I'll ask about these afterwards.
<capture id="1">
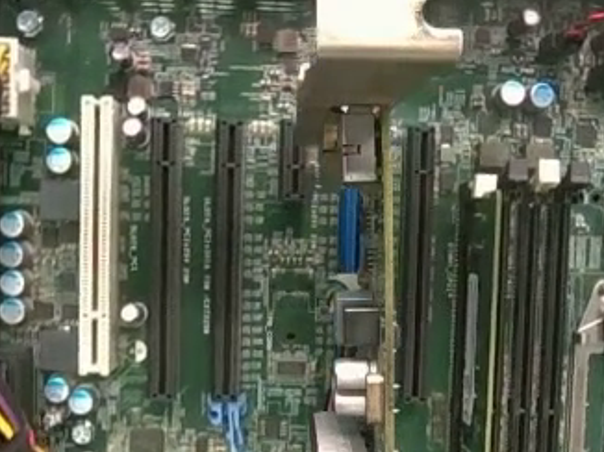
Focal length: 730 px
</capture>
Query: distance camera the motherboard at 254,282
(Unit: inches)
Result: From where the picture was taken, the motherboard at 254,282 is about 9.5 inches away.
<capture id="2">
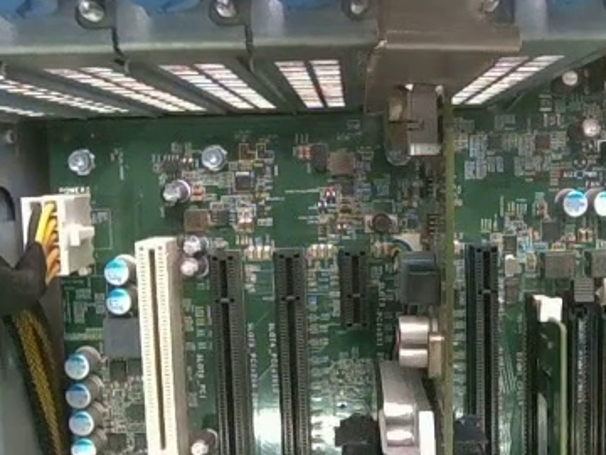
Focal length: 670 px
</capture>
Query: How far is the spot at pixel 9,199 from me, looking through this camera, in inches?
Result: The estimated depth of the spot at pixel 9,199 from the camera is 8.3 inches.
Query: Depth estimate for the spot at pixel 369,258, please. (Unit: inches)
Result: The z-distance from the camera to the spot at pixel 369,258 is 8.4 inches.
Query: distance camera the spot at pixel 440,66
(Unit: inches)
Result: The z-distance from the camera to the spot at pixel 440,66 is 4.7 inches.
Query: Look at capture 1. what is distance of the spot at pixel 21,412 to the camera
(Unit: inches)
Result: The estimated depth of the spot at pixel 21,412 from the camera is 7.8 inches.
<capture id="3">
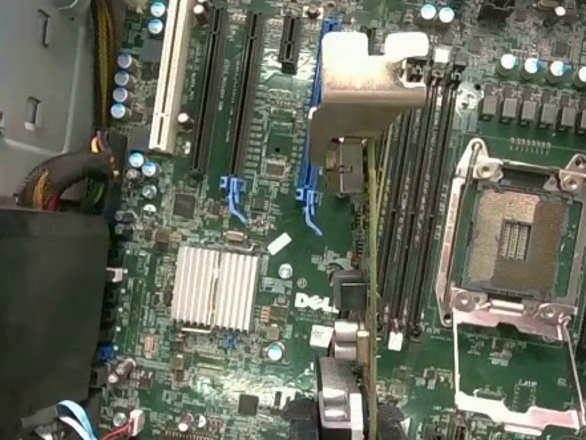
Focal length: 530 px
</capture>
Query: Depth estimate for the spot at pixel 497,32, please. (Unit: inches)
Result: The spot at pixel 497,32 is at a depth of 11.2 inches.
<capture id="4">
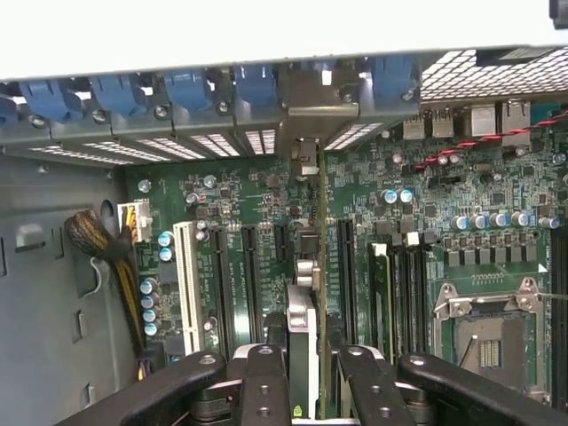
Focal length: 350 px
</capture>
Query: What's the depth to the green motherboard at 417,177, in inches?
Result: The estimated depth of the green motherboard at 417,177 from the camera is 8.9 inches.
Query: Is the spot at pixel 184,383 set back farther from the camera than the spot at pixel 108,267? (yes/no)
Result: no
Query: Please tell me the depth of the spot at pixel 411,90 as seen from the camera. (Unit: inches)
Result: The estimated depth of the spot at pixel 411,90 from the camera is 4.5 inches.
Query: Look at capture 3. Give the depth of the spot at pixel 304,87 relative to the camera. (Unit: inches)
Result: The spot at pixel 304,87 sits 11.5 inches from the camera.
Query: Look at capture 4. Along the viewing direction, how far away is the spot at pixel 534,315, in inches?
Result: From where the picture was taken, the spot at pixel 534,315 is about 9.3 inches away.
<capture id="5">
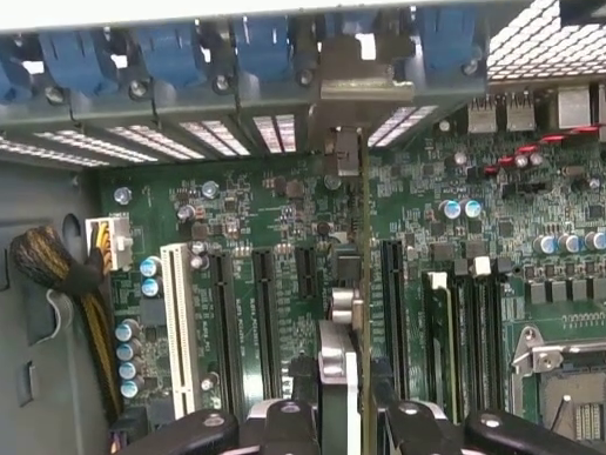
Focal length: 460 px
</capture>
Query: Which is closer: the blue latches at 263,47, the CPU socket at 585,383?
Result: When the blue latches at 263,47 and the CPU socket at 585,383 are compared by distance to the camera, the closer is the blue latches.
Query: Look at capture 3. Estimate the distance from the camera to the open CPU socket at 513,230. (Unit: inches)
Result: The open CPU socket at 513,230 is at a depth of 11.0 inches.
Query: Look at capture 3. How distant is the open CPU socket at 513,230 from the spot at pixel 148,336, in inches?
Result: Taking depth into account, the spot at pixel 148,336 and the open CPU socket at 513,230 are 8.3 inches apart.
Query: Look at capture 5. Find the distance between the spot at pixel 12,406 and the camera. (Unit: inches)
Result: The camera sees the spot at pixel 12,406 at a depth of 6.3 inches.
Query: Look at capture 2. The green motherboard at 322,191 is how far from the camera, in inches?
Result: The green motherboard at 322,191 is at a depth of 8.4 inches.
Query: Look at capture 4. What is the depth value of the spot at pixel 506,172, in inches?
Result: Seen from the camera, the spot at pixel 506,172 lies at a depth of 9.0 inches.
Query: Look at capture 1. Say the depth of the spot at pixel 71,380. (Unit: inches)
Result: Looking through the camera, the spot at pixel 71,380 is about 9.2 inches away.
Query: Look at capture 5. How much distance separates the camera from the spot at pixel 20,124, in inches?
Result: The distance from the camera to the spot at pixel 20,124 is 4.5 inches.
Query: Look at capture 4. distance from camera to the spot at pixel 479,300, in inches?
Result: The camera sees the spot at pixel 479,300 at a depth of 8.9 inches.
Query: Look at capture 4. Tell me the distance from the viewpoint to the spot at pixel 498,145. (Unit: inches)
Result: Along the camera's viewing axis, the spot at pixel 498,145 is 7.9 inches out.
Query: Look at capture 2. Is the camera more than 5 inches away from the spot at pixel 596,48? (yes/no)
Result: no
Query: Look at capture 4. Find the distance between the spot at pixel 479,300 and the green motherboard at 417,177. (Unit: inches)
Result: The straight-line distance between the spot at pixel 479,300 and the green motherboard at 417,177 is 3.5 inches.
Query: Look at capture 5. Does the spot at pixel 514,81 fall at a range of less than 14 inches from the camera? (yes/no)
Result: yes
